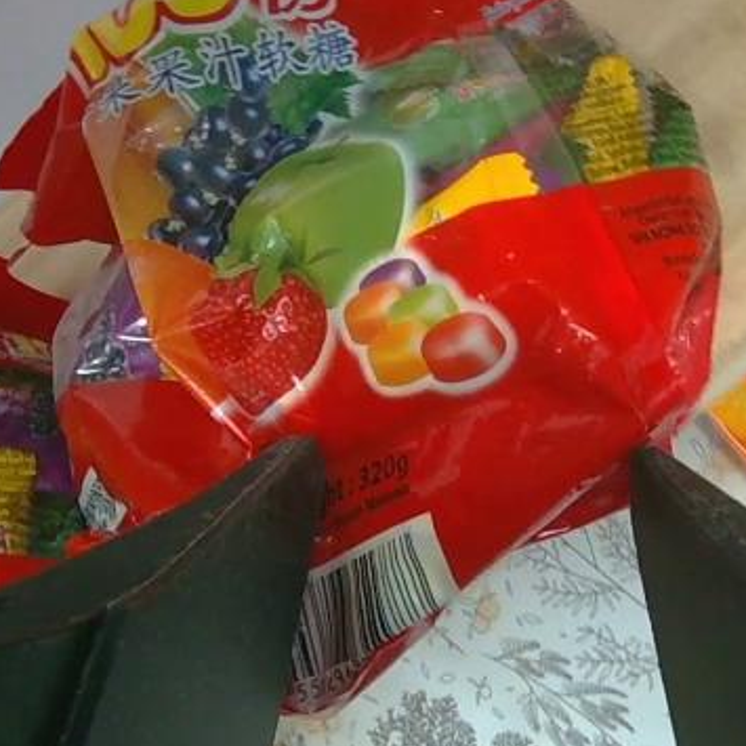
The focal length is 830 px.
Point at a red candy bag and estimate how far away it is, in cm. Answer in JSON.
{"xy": [412, 219], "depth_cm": 14.0}
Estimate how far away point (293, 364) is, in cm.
14.0
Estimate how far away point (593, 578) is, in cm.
37.7
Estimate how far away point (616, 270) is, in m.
0.14
